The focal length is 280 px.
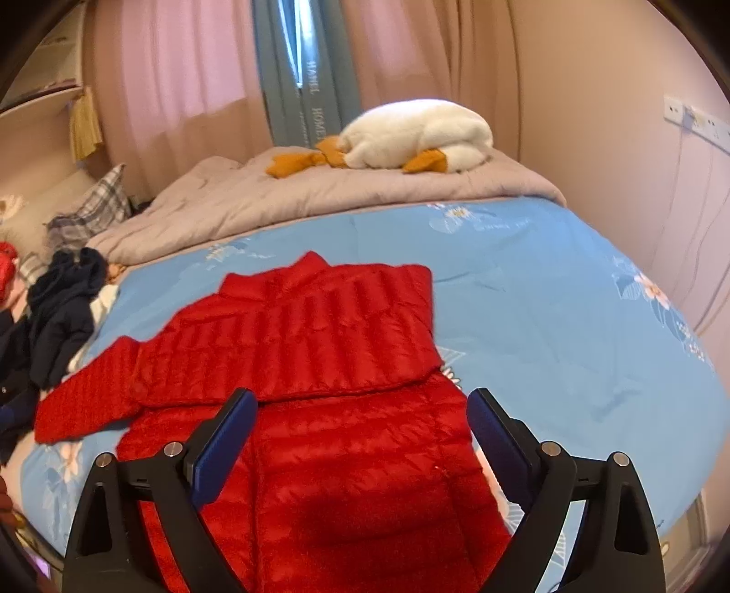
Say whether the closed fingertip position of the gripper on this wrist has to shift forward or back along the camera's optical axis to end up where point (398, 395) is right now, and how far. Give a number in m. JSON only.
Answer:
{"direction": "forward", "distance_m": 0.124}

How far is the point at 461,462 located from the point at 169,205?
1.242 metres

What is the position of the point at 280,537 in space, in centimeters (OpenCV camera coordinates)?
(-6.6, 17.6, 16.2)

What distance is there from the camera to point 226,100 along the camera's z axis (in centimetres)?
96.4

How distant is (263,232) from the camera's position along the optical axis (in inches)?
25.75

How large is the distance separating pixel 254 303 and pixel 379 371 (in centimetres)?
23.6

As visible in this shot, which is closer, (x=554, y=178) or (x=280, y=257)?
(x=280, y=257)

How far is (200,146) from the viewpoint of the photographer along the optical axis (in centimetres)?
109.8

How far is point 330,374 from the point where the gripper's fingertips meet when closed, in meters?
0.150

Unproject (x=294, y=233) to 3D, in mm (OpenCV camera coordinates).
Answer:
(-163, -186, 623)

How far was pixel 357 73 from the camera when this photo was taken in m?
0.949

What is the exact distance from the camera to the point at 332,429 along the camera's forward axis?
236 mm

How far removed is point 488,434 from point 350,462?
6.32 inches

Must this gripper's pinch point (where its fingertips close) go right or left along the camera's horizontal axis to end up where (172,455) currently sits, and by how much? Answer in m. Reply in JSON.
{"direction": "left", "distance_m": 0.059}

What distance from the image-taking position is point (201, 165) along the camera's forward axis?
110.5cm

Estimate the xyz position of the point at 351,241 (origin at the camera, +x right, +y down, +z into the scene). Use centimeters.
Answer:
(-2.4, -14.3, 55.2)

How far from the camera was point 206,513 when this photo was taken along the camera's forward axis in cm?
17.3

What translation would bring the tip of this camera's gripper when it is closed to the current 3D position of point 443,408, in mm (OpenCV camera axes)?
(70, 48, 105)

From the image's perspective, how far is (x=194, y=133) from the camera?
1.042 m

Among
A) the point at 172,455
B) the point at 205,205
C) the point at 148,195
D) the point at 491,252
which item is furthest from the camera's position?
the point at 148,195

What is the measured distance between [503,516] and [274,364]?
0.897ft

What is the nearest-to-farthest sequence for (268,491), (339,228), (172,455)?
1. (172,455)
2. (268,491)
3. (339,228)

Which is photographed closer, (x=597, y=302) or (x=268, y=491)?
(x=268, y=491)

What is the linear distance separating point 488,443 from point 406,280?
26.4cm

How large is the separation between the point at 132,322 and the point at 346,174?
0.666 metres

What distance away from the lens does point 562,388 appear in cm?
25.3
